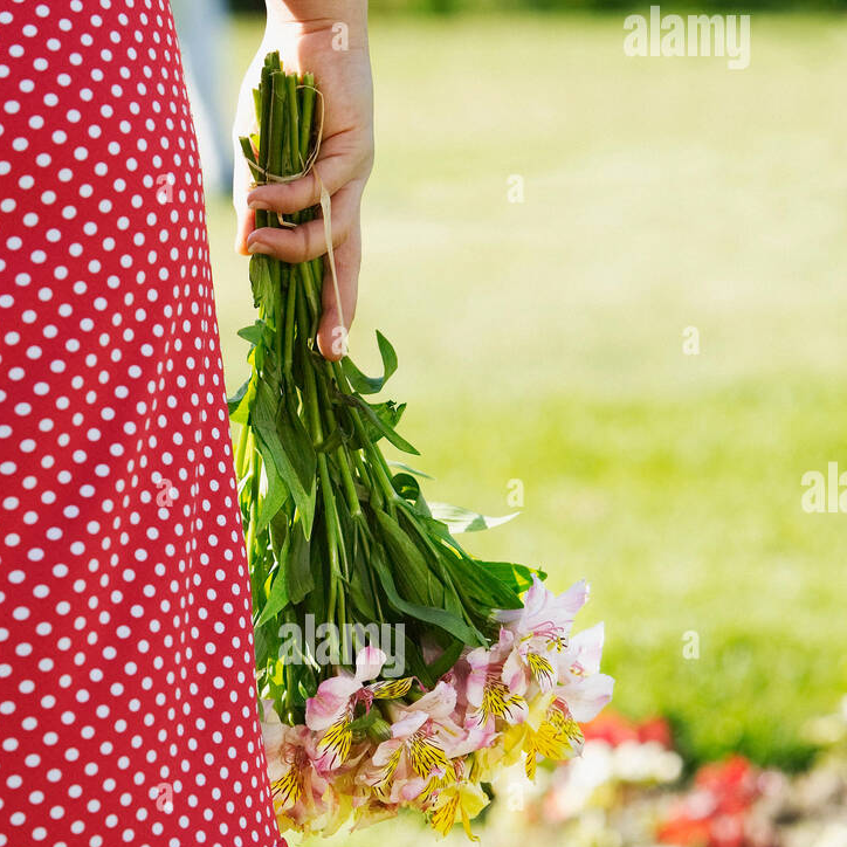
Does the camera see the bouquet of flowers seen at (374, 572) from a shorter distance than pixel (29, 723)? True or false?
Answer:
false
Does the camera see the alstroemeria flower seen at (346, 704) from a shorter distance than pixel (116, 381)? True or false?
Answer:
false
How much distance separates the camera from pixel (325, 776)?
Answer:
about 135.9 cm
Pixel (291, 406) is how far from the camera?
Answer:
about 138.1 cm
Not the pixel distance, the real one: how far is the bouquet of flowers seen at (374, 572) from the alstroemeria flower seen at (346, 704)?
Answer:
about 7.5 cm
